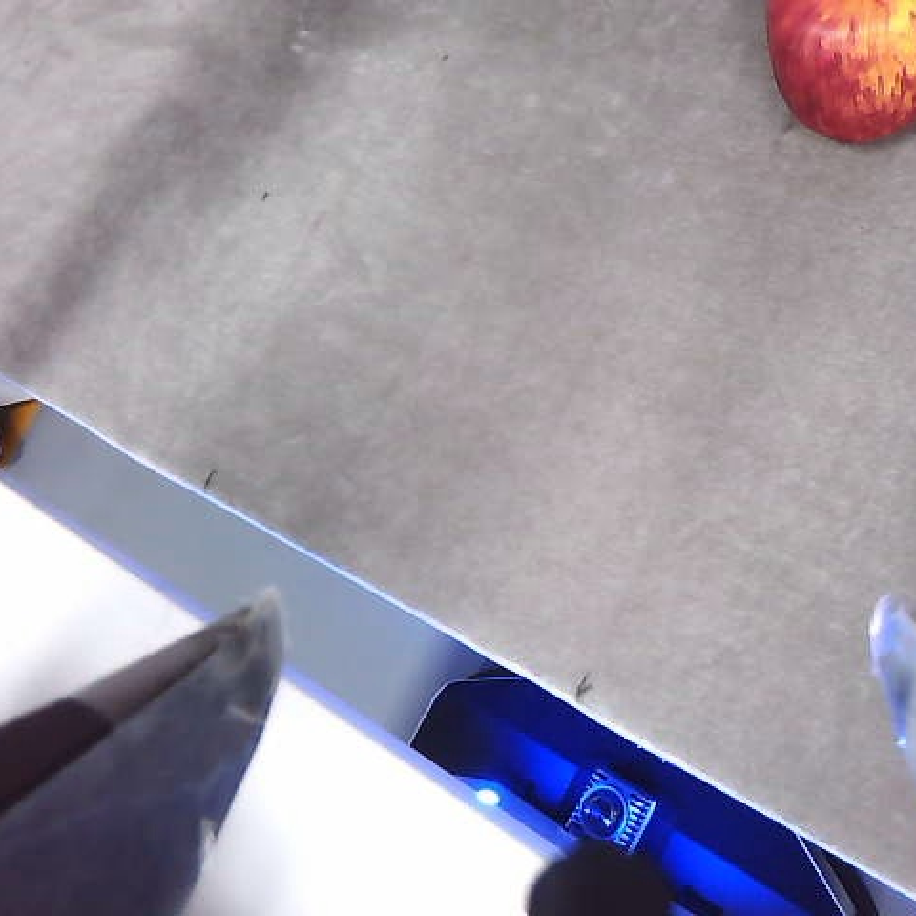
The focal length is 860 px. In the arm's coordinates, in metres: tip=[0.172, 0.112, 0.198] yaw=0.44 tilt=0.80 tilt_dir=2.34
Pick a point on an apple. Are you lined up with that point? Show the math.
Apple: at (867, 63)
Where the gripper would land if lowered straight down: (750, 721)
Offset right in the picture ≈ 0.063 m
Offset up in the picture ≈ 0.219 m
Picture right, in the arm's axes = (cos(yaw), sin(yaw)) = (cos(0.44), sin(0.44)) = (0.905, 0.426)
Picture up, in the arm's axes = (-sin(yaw), cos(yaw)) = (-0.426, 0.905)
Move = offset right × picture right + offset up × picture up = 0.063 × (0.905, 0.426) + 0.219 × (-0.426, 0.905) = (-0.036, 0.225) m
New position = tip + move = (0.172, 0.112) + (-0.036, 0.225) = (0.136, 0.337) m
Length of the move = √((-0.036)² + 0.225²) = 0.228 m
Lined up (within 0.02 m)? 0.228 ≥ 0.02, so no
